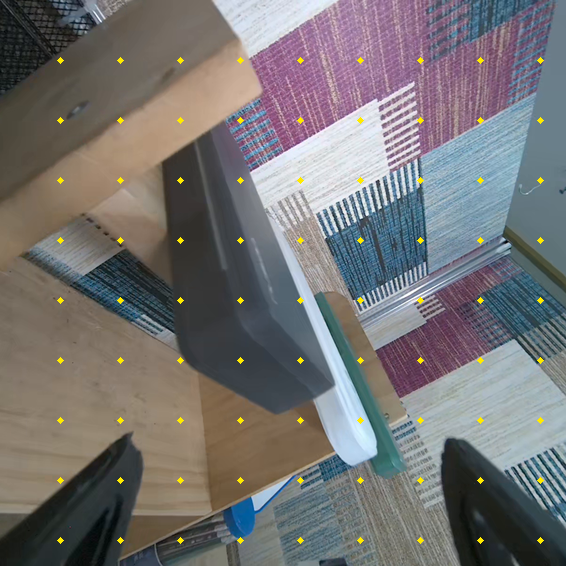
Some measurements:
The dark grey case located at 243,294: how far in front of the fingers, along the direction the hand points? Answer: about 0.011 metres
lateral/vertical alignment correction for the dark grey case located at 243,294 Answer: left: 0.014 metres, then up: 0.046 metres
